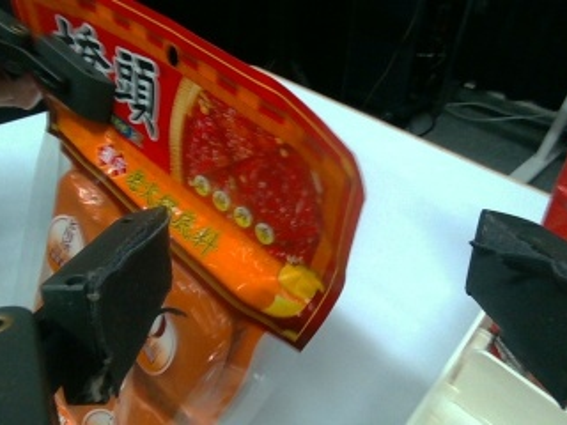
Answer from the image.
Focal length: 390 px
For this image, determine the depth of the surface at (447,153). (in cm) around 47.4cm
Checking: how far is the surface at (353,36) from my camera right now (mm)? around 1521mm
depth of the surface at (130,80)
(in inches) around 6.2in
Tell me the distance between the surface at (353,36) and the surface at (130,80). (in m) around 1.544m
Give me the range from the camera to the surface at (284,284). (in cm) around 13.6cm
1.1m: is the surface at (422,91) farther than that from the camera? yes
